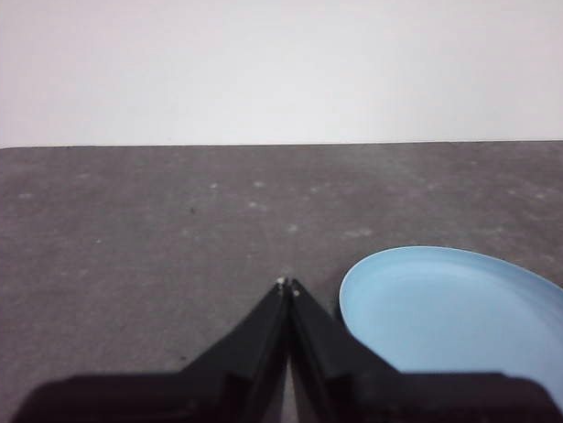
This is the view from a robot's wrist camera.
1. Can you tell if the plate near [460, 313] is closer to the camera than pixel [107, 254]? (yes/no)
Yes.
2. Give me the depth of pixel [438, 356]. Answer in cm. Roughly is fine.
It's roughly 31 centimetres from the lens.
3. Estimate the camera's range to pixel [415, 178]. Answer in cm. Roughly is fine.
Estimated at 66 centimetres.
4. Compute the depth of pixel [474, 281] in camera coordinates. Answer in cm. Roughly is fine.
Close to 39 centimetres.
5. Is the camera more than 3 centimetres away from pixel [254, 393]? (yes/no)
Yes.
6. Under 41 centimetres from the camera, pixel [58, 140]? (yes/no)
No.
